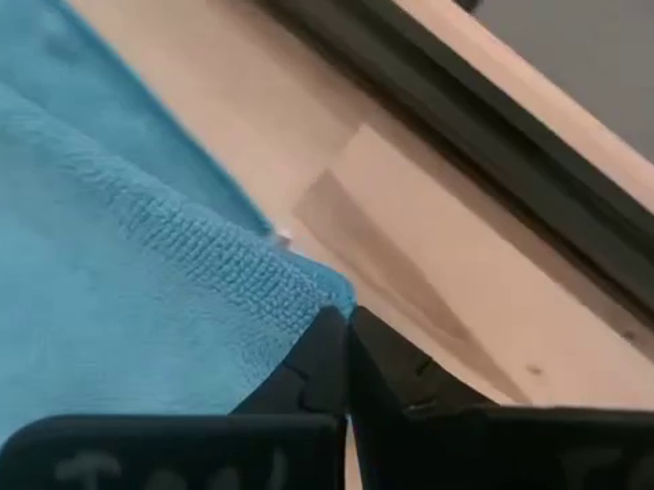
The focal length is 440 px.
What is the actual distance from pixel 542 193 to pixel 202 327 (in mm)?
115

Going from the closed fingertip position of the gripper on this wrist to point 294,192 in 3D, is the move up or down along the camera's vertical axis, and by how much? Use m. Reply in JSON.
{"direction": "up", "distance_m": 0.037}

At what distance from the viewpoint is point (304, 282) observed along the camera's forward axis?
134 mm

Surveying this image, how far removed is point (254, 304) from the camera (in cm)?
13.5

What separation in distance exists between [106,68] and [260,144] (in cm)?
5.9

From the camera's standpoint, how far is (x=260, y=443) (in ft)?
0.114

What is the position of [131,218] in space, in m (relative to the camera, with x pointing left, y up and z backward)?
(0.061, 0.008, -0.133)

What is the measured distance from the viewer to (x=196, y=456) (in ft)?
0.114

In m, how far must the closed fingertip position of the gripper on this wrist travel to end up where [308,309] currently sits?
0.026

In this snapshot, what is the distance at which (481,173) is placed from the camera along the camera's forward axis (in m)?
0.151

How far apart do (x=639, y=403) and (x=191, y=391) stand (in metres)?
0.146

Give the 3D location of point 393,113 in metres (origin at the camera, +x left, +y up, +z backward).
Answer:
(-0.022, 0.045, -0.153)

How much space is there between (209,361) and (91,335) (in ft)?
0.125

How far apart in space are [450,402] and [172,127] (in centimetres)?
12.5

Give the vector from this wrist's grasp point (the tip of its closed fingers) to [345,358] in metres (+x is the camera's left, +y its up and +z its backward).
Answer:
(-0.001, -0.002, 0.027)

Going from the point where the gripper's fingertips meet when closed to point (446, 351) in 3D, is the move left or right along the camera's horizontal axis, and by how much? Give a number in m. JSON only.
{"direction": "right", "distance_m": 0.037}

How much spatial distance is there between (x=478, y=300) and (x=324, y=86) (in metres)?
0.089

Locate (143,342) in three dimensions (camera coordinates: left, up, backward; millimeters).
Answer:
(58, -31, -135)

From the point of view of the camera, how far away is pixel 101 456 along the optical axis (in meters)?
0.034

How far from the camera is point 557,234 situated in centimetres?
15.2

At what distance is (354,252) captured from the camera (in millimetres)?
149

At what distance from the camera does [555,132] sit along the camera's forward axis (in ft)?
0.457
